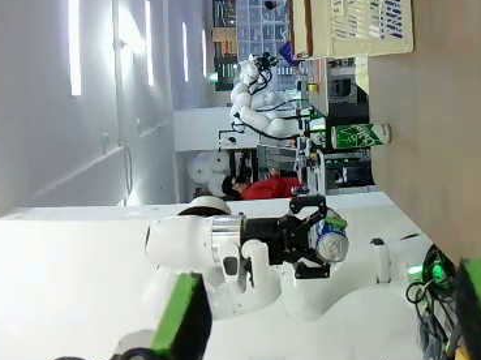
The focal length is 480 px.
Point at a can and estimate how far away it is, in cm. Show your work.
Pixel: (329, 240)
Opposite edges: (328, 215), (333, 262)
Size in the image = √((333 − 328)² + (262 − 215)²) = 47 px
True size ≈ 7.7 cm
Depth = focal length × true size / size in the image = 480 × 7.7 / 47 = 78.6 cm
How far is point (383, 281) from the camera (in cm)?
108.2
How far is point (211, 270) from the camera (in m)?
0.77
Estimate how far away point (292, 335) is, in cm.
150.2
